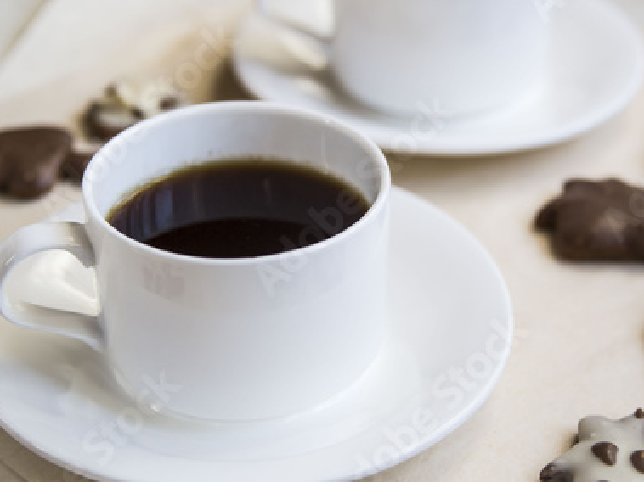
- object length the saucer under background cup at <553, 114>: 146 millimeters
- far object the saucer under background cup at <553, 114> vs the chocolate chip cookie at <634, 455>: the saucer under background cup
